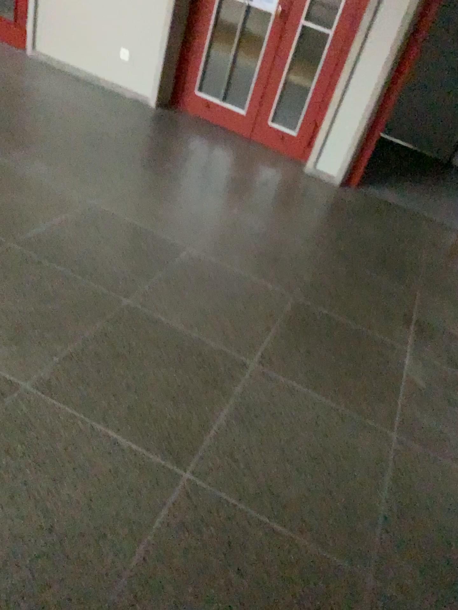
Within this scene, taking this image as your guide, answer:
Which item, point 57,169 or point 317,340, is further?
point 57,169

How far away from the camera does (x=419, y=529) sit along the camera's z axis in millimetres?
1821

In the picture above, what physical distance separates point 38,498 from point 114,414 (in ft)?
1.33

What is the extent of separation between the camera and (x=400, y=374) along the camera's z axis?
2.54 m

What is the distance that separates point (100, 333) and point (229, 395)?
2.05 feet

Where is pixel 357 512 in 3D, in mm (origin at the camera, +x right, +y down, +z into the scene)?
(466, 769, 1812)

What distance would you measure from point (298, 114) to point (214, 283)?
253cm

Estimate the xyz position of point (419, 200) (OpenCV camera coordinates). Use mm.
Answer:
(1860, -955, 4895)

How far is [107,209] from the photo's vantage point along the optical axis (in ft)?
10.1

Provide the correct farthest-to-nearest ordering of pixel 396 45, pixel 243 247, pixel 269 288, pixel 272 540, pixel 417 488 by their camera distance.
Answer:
pixel 396 45
pixel 243 247
pixel 269 288
pixel 417 488
pixel 272 540

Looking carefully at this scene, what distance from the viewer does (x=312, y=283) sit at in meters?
3.05

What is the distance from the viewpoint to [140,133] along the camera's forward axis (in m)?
4.32

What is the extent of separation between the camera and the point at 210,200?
3.61 m

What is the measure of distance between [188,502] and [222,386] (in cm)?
57

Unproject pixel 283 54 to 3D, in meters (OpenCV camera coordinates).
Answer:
(0.49, -2.14, 4.43)

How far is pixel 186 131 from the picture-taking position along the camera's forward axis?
4676 mm

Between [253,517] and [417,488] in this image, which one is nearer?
[253,517]

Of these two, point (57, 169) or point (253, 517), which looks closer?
point (253, 517)

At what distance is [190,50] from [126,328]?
11.6ft

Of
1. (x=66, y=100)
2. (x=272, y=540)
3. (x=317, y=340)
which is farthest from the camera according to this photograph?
(x=66, y=100)

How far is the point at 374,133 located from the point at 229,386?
3.08 meters

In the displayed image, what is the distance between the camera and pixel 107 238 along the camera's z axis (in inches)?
112

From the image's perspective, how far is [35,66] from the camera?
4.97 metres
